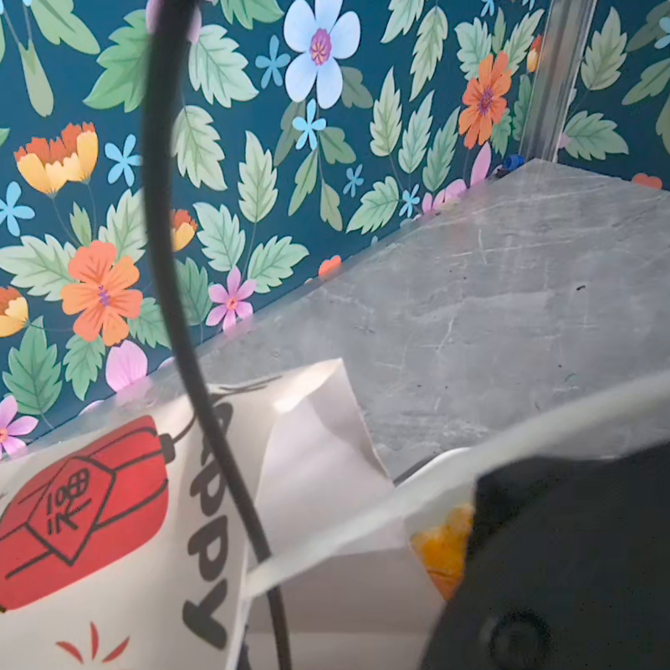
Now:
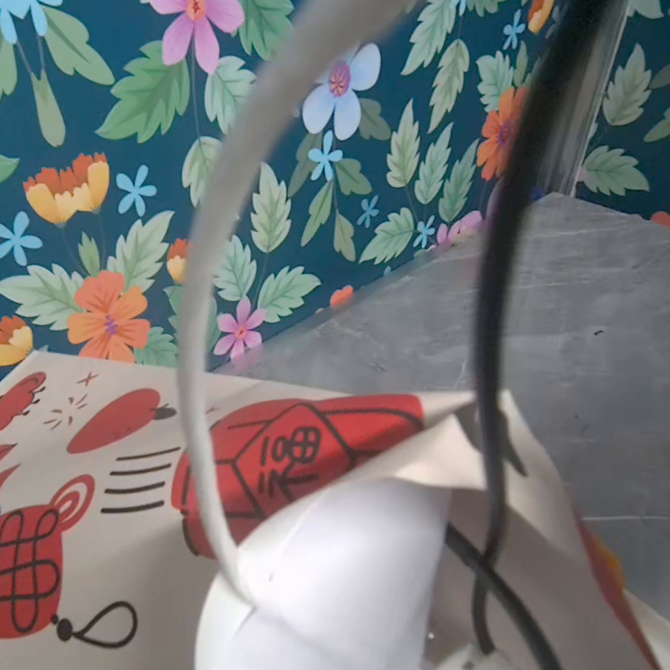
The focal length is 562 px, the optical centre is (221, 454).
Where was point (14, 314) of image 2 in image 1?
[9, 285]
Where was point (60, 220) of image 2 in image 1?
[51, 190]
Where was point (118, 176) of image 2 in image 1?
[106, 146]
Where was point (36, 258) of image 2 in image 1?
[29, 229]
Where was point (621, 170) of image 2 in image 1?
[601, 134]
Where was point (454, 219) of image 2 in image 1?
[438, 188]
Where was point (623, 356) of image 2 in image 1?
[605, 309]
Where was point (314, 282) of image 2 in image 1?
[302, 252]
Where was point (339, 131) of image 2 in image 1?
[321, 100]
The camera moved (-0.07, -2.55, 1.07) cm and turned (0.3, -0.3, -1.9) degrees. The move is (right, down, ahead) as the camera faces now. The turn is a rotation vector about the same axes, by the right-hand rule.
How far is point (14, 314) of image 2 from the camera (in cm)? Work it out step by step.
Same point in image 1: (9, 285)
Lens distortion: small, but non-square pixels can throw off triangulation
Depth by eye ≈ 40.7 cm
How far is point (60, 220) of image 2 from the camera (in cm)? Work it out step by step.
Same point in image 1: (51, 190)
Lens distortion: small, but non-square pixels can throw off triangulation
Depth by eye ≈ 39.3 cm
